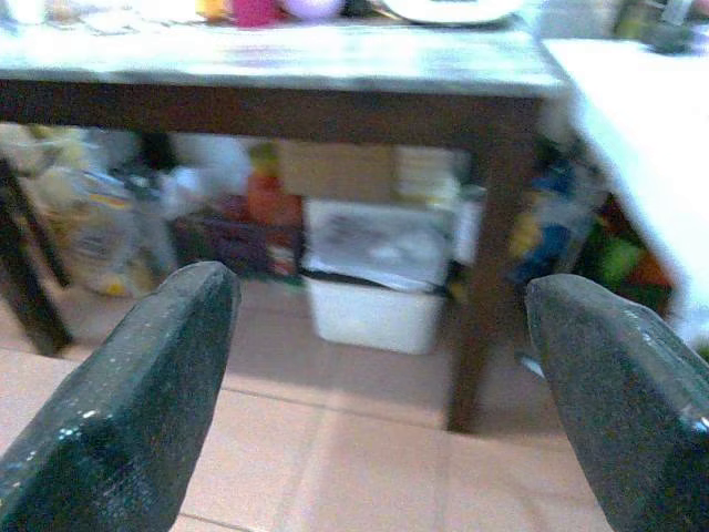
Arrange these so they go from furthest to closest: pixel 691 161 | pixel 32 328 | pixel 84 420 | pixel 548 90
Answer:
1. pixel 32 328
2. pixel 548 90
3. pixel 691 161
4. pixel 84 420

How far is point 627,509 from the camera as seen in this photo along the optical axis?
6.9cm

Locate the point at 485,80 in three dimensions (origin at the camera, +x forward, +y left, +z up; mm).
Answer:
(508, -147, 205)

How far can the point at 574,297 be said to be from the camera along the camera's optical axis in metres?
0.084

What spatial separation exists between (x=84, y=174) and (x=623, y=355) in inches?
57.84

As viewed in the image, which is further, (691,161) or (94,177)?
(94,177)

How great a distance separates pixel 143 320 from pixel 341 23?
93.6 centimetres

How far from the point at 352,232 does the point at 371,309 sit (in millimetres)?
192

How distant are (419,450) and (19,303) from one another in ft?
3.081

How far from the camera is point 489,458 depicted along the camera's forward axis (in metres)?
0.882

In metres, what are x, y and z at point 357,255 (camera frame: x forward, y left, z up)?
(1.002, -0.002, 0.012)

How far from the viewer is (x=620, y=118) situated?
0.419 m

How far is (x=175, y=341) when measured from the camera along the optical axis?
0.069 meters

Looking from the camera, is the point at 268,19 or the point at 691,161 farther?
the point at 268,19

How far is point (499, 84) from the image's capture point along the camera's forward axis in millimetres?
508

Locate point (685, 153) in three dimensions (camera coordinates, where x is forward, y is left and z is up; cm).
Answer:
(33.8, -24.9, 8.1)

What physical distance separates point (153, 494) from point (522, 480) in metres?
0.935

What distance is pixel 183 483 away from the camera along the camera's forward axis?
0.075 m

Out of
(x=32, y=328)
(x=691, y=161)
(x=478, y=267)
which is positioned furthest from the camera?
(x=32, y=328)

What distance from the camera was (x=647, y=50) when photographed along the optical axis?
640 mm

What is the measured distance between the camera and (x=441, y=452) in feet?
2.931

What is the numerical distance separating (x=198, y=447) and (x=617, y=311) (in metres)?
0.077

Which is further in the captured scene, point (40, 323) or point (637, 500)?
point (40, 323)
